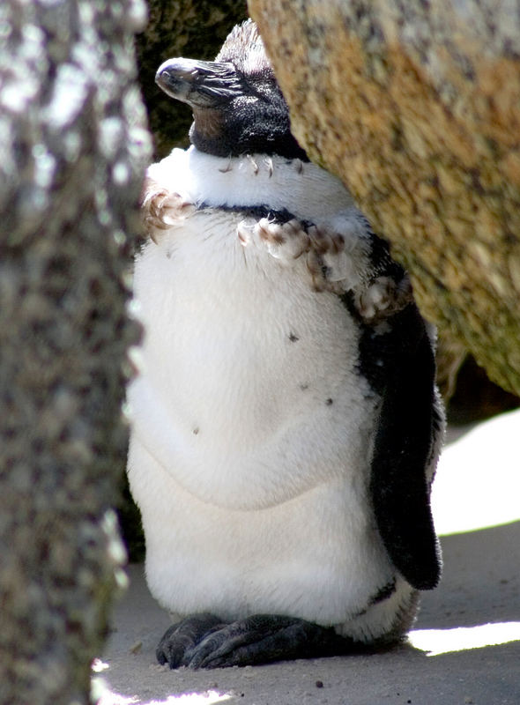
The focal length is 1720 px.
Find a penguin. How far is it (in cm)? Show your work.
Position in the image: (273, 390)
Edges: (234, 29), (308, 655)
Apparent span = √((308 − 234)² + (655 − 29)²) = 630 px
True span ≈ 50.0 cm
Depth = focal length × true span / apparent span = 1720 × 50.0 / 630 = 136.5 cm
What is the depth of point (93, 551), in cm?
88.6
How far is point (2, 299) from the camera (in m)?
0.853
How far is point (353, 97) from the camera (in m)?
1.075
